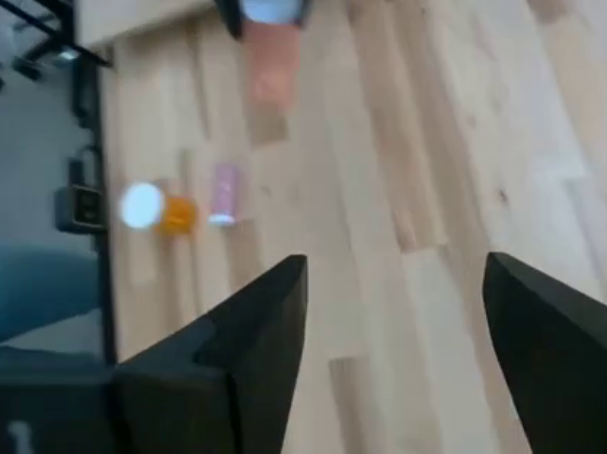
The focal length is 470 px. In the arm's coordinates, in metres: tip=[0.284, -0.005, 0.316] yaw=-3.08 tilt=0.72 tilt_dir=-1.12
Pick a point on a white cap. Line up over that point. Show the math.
White cap: pixel (144, 198)
Where the gripper would land: (482, 324)
Error right in the image ≈ -0.300 m
Error up in the image ≈ 0.114 m
Image right, in the arm's axes = (cos(yaw), sin(yaw)) = (cos(-3.08), sin(-3.08)) = (-0.998, -0.062)
Image up, in the arm's axes = (-sin(yaw), cos(yaw)) = (0.062, -0.998)
Move = error right × image right + error up × image up = -0.300 × (-0.998, -0.062) + 0.114 × (0.062, -0.998) = (0.306, -0.095) m
Goal = tip + move = (0.284, -0.005) + (0.306, -0.095) = (0.590, -0.100) m
Length of the move = √(0.306² + (-0.095)²) = 0.320 m
Lined up already (within 0.02 m)? 0.320 ≥ 0.02, so no
